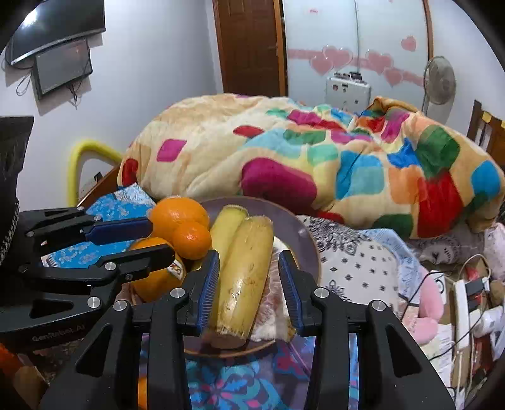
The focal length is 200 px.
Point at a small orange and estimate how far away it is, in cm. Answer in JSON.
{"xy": [192, 239], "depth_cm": 15.3}
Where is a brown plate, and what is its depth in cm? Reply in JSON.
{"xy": [288, 228], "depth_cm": 21.3}
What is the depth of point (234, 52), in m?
1.919
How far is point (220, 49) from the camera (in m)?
1.923
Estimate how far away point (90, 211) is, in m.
0.306
